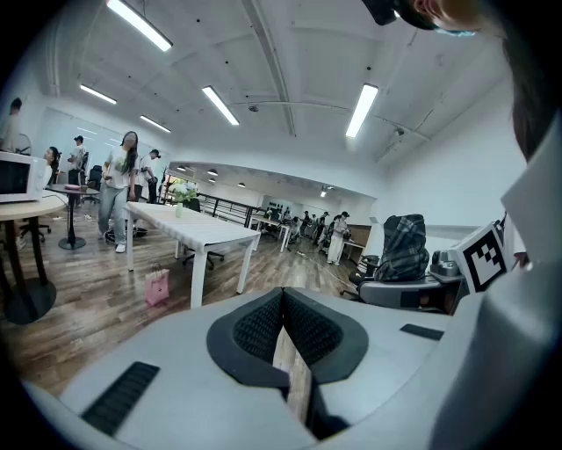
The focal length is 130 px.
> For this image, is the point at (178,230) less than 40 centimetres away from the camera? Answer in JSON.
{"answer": false}
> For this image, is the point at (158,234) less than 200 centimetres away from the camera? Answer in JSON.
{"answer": false}
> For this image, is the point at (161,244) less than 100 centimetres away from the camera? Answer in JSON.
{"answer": false}
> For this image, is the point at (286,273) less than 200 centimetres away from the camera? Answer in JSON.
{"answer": false}
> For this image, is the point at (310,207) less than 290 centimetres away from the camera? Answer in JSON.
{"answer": false}
